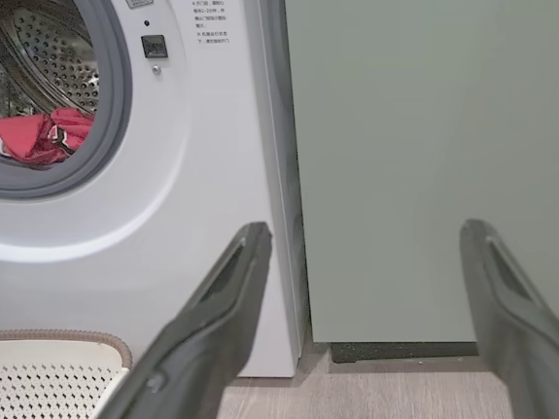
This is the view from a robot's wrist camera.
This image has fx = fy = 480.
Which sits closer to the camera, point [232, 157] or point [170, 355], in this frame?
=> point [170, 355]
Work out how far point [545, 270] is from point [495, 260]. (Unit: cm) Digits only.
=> 56.8
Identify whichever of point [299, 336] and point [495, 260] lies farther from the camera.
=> point [299, 336]
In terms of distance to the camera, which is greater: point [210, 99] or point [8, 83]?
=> point [8, 83]
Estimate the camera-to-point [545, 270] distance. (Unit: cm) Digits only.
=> 56.7
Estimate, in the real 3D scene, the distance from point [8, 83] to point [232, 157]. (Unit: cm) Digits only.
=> 60.8
